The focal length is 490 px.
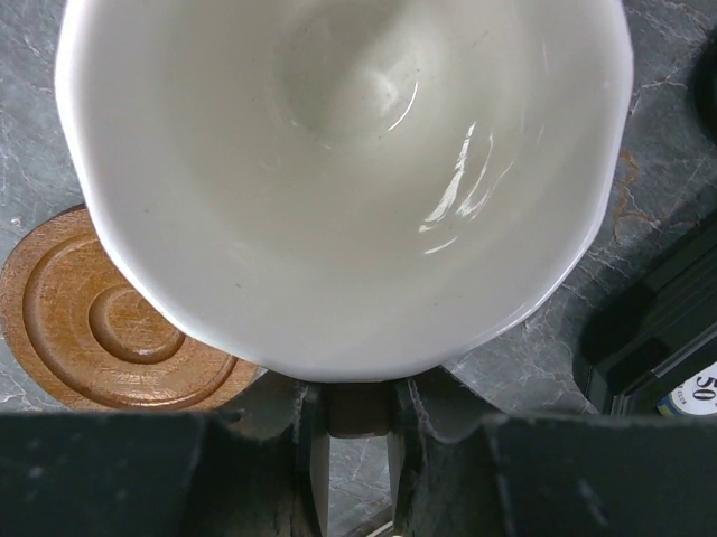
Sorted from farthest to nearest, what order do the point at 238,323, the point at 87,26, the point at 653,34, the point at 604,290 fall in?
the point at 604,290 → the point at 653,34 → the point at 238,323 → the point at 87,26

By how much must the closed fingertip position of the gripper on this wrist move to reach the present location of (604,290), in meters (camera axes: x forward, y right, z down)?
(0.068, 0.111, -0.007)

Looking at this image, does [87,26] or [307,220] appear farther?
[307,220]

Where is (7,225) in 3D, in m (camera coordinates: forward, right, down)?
(0.200, -0.144, -0.018)

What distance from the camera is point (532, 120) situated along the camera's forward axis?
0.09 m

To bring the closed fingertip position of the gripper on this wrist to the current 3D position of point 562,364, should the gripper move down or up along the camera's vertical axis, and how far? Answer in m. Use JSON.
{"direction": "down", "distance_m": 0.029}

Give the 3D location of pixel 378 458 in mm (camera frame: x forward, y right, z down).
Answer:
(254, 11, 100)

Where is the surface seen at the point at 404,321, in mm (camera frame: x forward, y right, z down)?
(93, 9, 10)

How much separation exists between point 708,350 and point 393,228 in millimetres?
140

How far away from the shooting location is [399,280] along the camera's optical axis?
0.321ft

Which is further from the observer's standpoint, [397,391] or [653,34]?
[653,34]

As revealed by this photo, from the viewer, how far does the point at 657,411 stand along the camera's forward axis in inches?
7.40

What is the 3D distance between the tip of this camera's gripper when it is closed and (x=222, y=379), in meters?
0.10

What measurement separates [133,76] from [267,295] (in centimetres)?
4.2

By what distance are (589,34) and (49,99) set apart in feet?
0.61

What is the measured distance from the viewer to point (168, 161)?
0.271 ft

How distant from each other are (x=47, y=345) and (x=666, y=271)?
10.41 inches

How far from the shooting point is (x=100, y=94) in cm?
6.9

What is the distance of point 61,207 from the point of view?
0.20 m

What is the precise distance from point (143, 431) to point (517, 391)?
23.0 centimetres

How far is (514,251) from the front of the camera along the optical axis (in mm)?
91

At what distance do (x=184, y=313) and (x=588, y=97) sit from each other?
75 millimetres

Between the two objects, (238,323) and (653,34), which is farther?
(653,34)

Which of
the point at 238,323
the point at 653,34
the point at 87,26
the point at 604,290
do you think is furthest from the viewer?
the point at 604,290

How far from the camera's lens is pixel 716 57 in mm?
170

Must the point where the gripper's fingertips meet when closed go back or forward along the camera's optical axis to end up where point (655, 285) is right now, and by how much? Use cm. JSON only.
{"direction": "forward", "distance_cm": 4.6}

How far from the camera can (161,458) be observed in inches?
1.47
